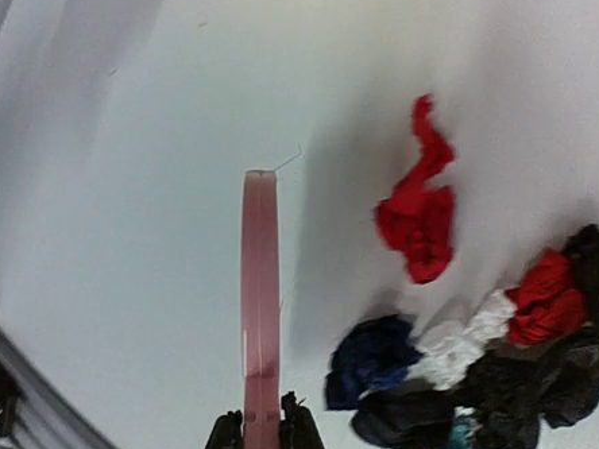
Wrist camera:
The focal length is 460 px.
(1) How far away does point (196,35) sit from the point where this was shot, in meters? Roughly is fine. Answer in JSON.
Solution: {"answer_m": 0.31}
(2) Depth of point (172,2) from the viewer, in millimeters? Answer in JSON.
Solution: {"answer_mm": 326}
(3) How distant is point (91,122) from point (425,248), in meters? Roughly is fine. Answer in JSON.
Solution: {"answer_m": 0.29}
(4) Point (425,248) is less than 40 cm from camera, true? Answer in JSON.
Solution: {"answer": true}
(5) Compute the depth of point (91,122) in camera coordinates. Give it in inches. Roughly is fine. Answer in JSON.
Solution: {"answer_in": 14}
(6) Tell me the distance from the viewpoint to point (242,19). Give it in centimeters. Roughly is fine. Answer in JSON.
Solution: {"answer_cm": 30}
